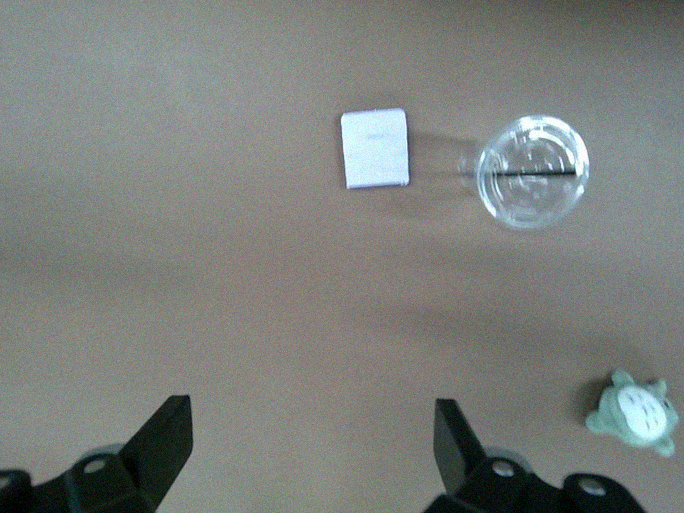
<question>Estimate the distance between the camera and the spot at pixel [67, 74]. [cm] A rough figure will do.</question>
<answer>47 cm</answer>
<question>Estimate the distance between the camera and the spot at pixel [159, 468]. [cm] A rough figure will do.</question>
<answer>12 cm</answer>
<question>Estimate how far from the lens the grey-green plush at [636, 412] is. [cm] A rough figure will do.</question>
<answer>52 cm</answer>
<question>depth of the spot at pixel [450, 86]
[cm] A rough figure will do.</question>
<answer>48 cm</answer>
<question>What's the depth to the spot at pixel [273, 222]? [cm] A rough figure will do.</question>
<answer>52 cm</answer>
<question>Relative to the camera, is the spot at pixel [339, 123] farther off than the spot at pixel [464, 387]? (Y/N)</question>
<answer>N</answer>
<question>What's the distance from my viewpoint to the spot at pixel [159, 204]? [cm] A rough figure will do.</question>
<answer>51 cm</answer>
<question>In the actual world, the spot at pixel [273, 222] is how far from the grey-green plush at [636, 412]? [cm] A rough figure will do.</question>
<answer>52 cm</answer>
